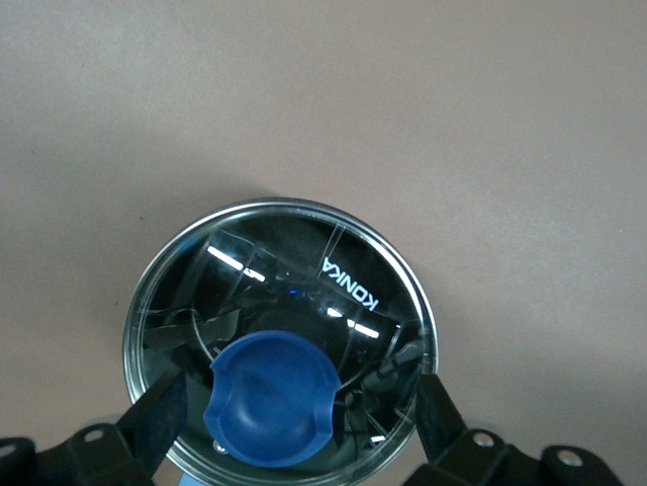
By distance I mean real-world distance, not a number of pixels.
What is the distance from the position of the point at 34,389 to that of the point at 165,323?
0.167 m

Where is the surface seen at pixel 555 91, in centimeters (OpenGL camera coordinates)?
(16.3, 11.1, -27.7)

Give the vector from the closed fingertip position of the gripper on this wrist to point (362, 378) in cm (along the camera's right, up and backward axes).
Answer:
(3.1, -1.5, -6.7)

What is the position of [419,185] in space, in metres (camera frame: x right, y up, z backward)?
(0.067, 0.044, -0.283)

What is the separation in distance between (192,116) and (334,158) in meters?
0.104

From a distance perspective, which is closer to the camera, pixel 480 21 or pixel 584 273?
pixel 480 21

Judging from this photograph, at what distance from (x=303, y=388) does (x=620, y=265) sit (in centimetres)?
27.0

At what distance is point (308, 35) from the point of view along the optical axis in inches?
10.63

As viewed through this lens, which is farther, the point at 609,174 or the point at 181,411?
the point at 609,174

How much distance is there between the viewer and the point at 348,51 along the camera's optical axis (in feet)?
0.891

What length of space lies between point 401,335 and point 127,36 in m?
0.269

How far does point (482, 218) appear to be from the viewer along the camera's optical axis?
28.7 cm

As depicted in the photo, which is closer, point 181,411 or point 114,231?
point 181,411

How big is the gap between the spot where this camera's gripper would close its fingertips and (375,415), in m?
0.080

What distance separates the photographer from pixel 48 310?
0.949 feet

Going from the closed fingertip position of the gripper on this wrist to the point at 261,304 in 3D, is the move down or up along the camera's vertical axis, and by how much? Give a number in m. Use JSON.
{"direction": "up", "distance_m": 0.029}

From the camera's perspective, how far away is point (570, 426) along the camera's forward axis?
0.307 meters

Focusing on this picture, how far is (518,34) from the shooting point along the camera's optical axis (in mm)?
272

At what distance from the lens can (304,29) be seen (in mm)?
269

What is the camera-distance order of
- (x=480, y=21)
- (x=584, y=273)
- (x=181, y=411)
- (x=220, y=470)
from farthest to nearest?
(x=584, y=273)
(x=480, y=21)
(x=220, y=470)
(x=181, y=411)

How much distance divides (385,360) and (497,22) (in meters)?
0.242

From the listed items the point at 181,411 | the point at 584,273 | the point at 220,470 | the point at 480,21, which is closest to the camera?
the point at 181,411

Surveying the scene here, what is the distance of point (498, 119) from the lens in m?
0.279

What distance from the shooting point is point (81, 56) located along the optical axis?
26.9 cm

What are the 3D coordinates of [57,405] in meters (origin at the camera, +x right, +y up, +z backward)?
(-0.207, -0.121, -0.298)

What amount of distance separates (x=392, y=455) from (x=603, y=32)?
314mm

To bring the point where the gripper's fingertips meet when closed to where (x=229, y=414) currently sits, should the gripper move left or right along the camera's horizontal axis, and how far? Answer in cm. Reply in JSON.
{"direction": "left", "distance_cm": 2.8}
